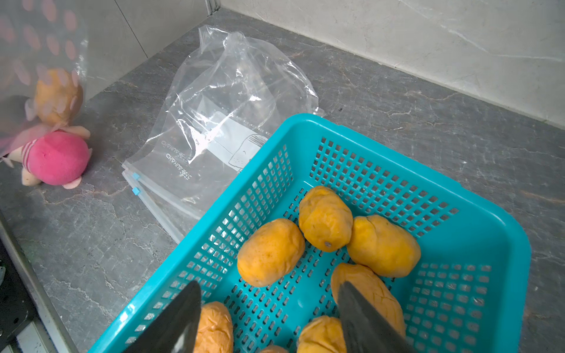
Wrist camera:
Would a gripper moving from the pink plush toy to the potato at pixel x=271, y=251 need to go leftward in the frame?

No.

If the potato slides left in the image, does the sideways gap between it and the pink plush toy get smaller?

Yes.

